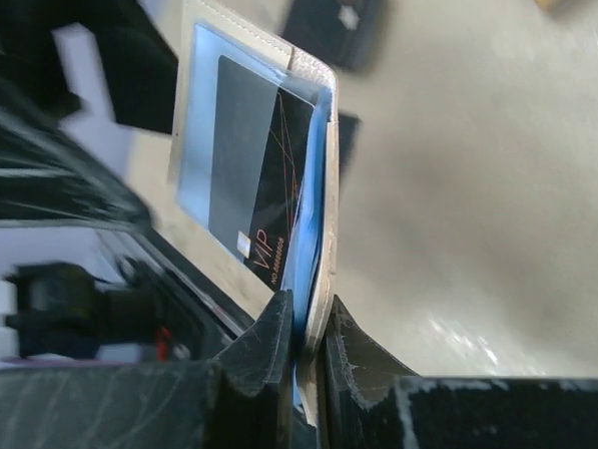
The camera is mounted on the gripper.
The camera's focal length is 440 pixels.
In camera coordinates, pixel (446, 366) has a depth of 23 cm.
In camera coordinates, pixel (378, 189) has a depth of 28 cm.
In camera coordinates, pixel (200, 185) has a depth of 21 cm.
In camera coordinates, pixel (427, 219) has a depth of 25 cm.
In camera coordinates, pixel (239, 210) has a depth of 19 cm.
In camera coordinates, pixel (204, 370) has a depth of 3 cm.
